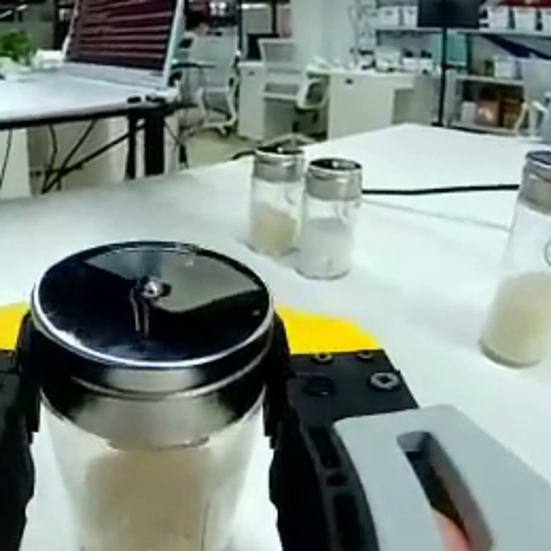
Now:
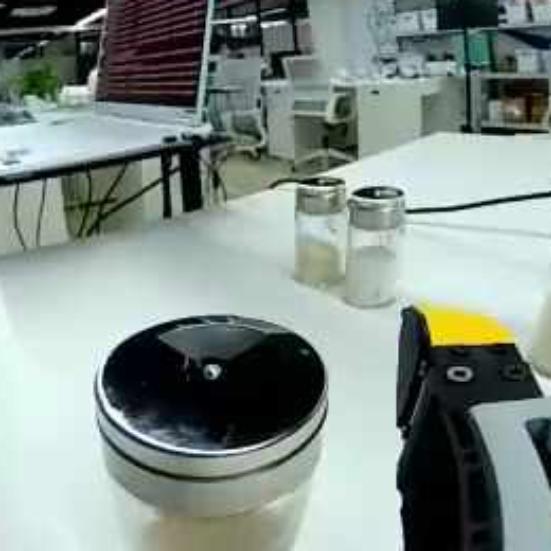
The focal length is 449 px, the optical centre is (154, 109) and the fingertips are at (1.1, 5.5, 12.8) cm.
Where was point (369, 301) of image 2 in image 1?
[321, 273]
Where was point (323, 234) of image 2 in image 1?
[278, 202]
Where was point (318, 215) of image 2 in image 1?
[275, 182]
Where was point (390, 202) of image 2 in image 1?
[348, 174]
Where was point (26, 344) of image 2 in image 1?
out of view
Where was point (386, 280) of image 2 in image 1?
[340, 253]
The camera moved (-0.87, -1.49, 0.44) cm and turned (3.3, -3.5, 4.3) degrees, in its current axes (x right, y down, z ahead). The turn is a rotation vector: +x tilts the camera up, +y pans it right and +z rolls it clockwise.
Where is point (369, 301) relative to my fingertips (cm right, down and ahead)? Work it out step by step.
Match in image 1: (321, 273)
Lens distortion: too large to triangulate
Depth ~ 29.1 cm
Right of the camera ~ 16.4 cm
Down from the camera ~ 14.7 cm
From the fingertips = (right, down, depth) - fingertips = (16.4, 14.7, 29.1) - (1.1, 5.5, 12.8) = (15.3, 9.2, 16.3) cm
Between the fingers? no
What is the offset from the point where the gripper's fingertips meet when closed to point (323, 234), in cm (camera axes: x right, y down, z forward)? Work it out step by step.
Match in image 1: (278, 202)
Lens distortion: too large to triangulate
Depth ~ 34.2 cm
Right of the camera ~ 14.0 cm
Down from the camera ~ 10.3 cm
From the fingertips = (right, down, depth) - fingertips = (14.0, 10.3, 34.2) - (1.1, 5.5, 12.8) = (12.9, 4.8, 21.4) cm
Between the fingers? no
